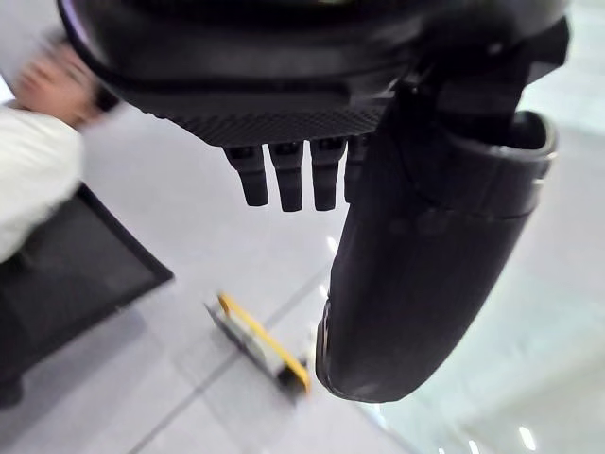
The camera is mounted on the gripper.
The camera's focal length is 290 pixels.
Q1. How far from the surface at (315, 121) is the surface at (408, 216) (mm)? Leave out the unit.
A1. 39

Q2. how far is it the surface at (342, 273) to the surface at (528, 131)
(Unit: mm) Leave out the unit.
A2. 43

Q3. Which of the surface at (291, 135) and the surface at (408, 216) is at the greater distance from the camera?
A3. surface at (291, 135)

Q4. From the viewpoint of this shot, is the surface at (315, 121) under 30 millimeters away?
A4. no

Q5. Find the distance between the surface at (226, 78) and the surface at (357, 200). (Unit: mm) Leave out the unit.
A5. 33

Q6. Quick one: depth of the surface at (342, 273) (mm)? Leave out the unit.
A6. 65

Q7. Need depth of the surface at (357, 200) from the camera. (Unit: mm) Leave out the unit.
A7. 59

